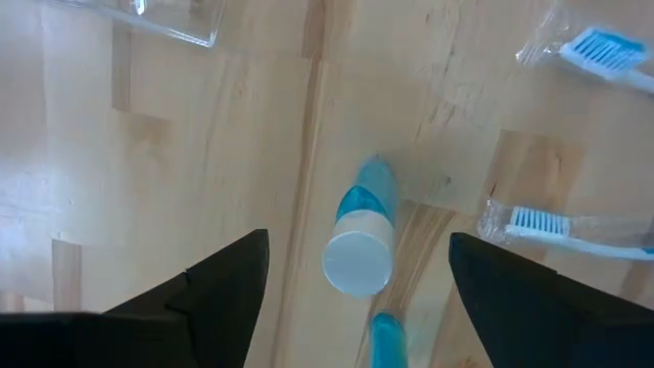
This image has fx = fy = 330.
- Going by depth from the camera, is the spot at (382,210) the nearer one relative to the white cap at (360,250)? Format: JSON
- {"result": false}
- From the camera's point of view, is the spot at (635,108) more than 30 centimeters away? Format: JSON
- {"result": false}
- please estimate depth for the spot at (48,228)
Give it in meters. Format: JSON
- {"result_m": 0.222}
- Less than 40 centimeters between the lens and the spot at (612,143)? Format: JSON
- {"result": true}
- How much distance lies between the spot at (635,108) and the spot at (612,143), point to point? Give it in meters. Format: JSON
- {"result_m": 0.018}
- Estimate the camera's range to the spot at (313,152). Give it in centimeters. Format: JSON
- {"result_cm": 18.6}
